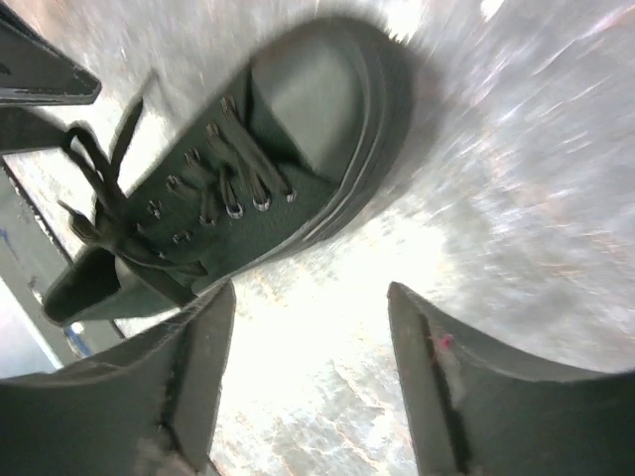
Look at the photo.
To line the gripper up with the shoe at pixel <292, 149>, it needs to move 0.008m to the left.
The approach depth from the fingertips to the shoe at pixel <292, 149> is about 0.054m.
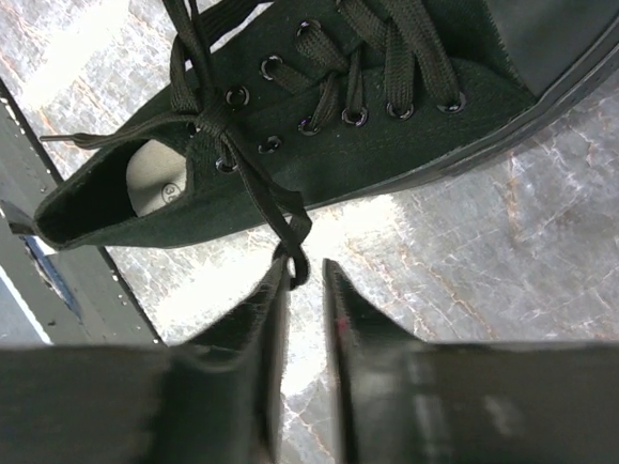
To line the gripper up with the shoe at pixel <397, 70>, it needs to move 0.029m to the right.
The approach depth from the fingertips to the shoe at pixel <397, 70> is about 0.037m.
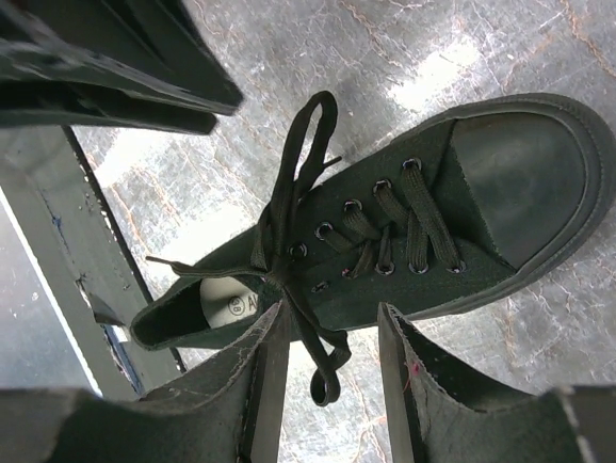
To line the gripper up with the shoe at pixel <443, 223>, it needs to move 0.045m to the right.
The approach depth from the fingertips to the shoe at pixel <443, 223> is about 0.040m.
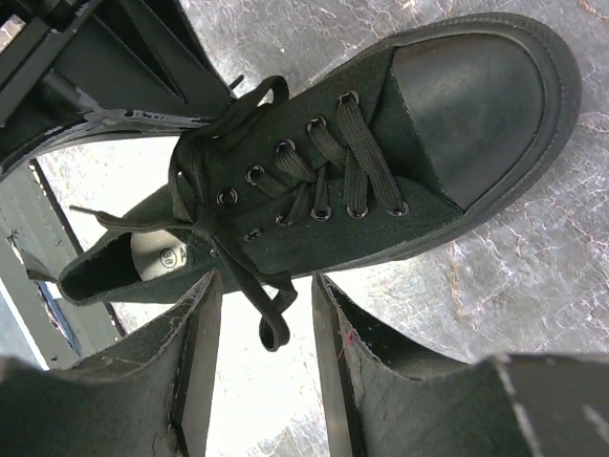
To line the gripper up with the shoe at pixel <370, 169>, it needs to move 0.040m to the right.
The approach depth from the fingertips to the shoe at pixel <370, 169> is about 0.037m.
